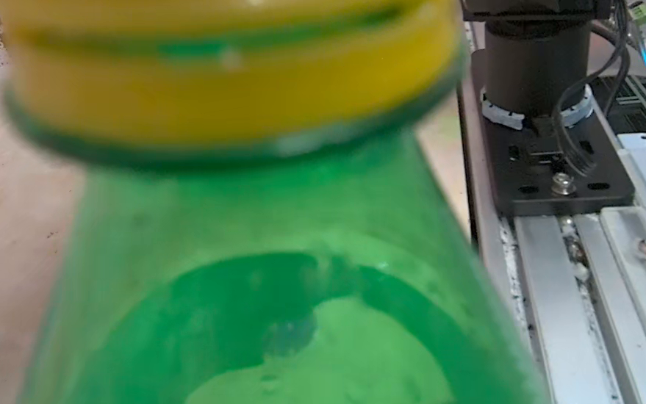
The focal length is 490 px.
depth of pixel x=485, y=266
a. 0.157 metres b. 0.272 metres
b
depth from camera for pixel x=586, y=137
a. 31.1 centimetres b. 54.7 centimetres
a
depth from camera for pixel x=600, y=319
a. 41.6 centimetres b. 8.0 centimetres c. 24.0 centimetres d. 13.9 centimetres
c
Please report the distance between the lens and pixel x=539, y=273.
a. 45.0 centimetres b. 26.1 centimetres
b
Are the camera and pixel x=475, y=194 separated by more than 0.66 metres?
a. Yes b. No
b
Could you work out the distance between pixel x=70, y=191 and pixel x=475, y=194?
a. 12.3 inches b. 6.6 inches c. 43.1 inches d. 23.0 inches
a
